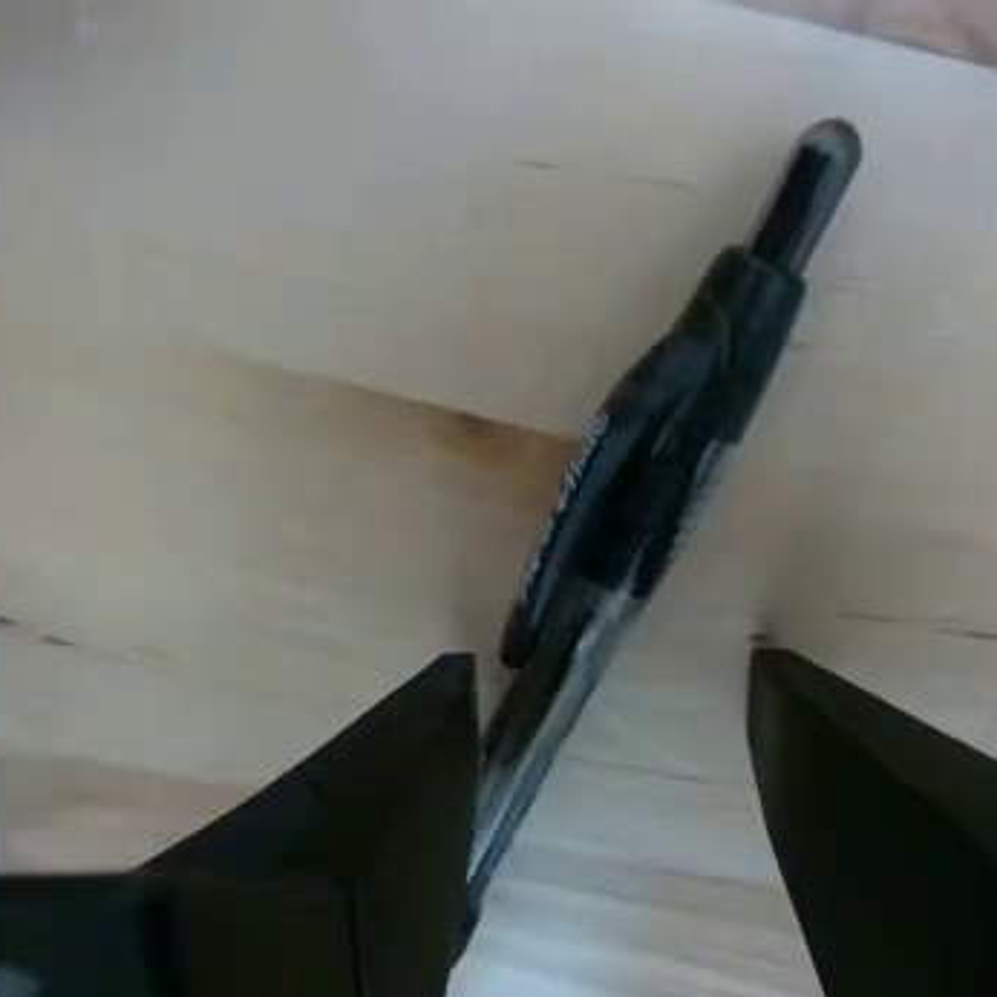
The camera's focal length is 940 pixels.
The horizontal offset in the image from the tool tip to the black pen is 0.4 cm to the right.
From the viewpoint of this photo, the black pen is 9.6 cm away.
